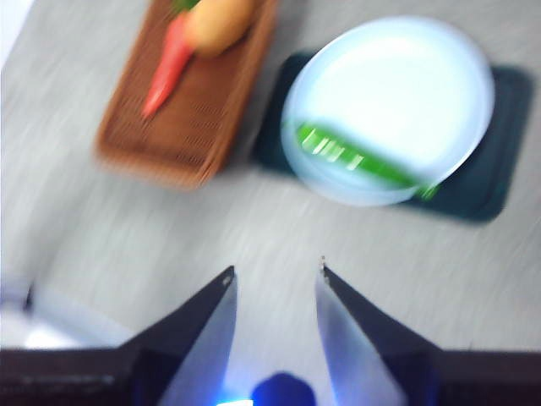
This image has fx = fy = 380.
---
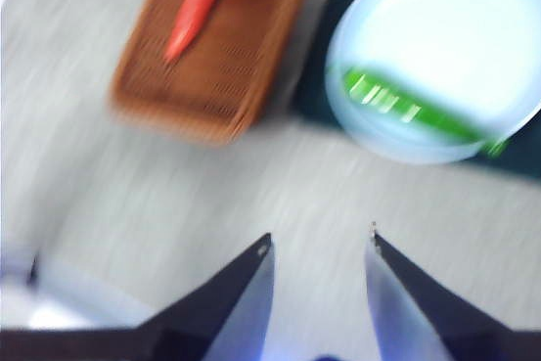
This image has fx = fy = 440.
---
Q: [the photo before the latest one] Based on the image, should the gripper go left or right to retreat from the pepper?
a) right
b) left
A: b
